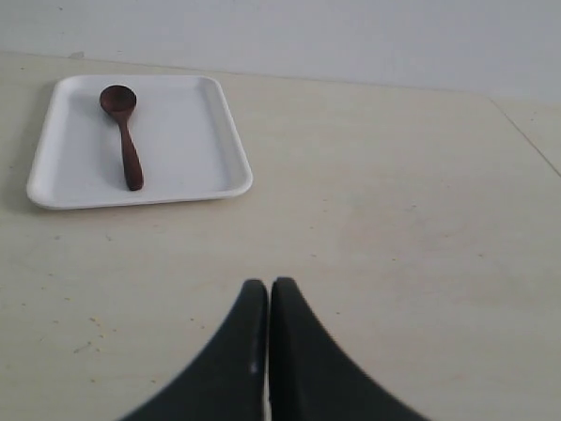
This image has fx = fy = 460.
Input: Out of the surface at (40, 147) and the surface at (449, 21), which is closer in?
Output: surface at (40, 147)
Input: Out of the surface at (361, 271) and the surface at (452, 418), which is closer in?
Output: surface at (452, 418)
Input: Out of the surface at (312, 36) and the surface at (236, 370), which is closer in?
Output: surface at (236, 370)
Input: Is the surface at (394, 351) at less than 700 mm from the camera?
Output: Yes
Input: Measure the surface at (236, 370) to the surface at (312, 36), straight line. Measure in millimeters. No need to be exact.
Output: 601
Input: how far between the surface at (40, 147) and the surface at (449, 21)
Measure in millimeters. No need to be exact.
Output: 517
